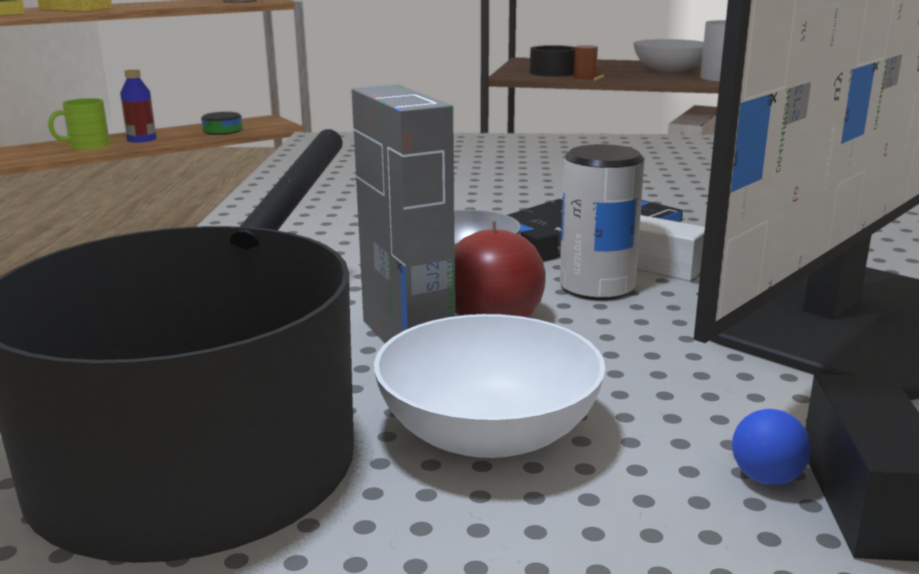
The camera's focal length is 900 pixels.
will need to grip the can, how wide is it
In centimetres, please. Leave out the unit. 6.4
2 centimeters wide hole, the ball located at x=771, y=446 pass or not
Return a boolean. False
What's the physical length of the can? In centimetres, please. Leave out the unit. 13.1
